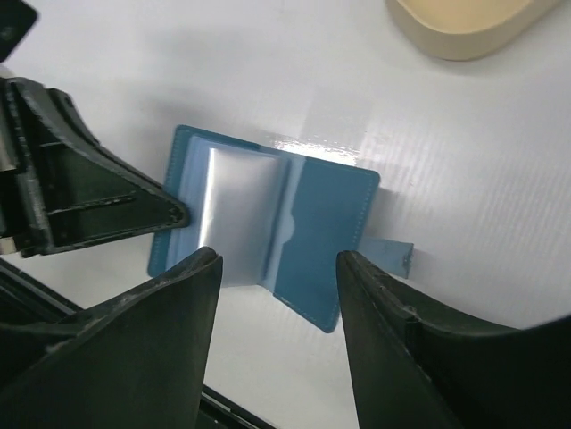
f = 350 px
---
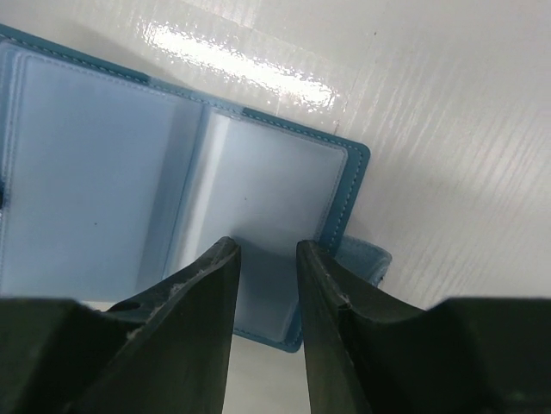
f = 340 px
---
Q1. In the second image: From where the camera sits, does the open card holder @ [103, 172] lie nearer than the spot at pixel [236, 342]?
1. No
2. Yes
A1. 2

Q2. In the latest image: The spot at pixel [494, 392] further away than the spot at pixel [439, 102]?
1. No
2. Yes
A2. 1

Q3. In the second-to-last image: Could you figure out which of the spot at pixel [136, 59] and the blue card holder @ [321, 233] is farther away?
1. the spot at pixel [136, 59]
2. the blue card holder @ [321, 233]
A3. 1

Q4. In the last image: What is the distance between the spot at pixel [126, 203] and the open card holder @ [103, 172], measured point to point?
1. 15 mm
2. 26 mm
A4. 1

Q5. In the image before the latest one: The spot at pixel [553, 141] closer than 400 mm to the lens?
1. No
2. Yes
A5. 2

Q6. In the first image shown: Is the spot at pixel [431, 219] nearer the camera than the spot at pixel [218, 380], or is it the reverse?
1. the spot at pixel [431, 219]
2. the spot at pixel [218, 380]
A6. 1

